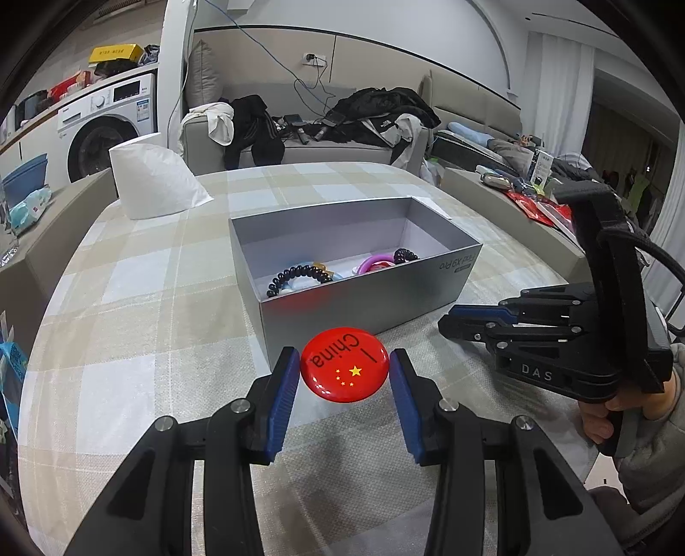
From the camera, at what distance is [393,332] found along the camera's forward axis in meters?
0.200

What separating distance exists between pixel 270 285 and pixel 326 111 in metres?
1.687

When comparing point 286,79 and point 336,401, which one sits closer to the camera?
point 336,401

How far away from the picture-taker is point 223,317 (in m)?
0.191

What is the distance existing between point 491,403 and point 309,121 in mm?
1566

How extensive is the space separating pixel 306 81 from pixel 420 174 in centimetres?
104.8

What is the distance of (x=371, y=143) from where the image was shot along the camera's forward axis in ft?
4.312

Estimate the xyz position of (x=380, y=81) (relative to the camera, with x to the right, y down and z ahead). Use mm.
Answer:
(303, -1679, 1583)

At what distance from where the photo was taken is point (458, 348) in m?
0.193

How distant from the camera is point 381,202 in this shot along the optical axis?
0.240 m

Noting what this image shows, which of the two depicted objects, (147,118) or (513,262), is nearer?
(513,262)

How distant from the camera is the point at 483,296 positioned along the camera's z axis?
0.250m

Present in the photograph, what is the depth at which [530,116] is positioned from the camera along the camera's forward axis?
2.176 meters

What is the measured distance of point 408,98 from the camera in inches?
49.18

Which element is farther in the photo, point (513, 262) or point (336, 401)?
point (513, 262)

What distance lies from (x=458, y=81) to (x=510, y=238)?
7.983ft

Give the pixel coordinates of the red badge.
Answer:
(344, 364)

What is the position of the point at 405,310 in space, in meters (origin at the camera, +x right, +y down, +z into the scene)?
(0.047, 0.013, 0.193)
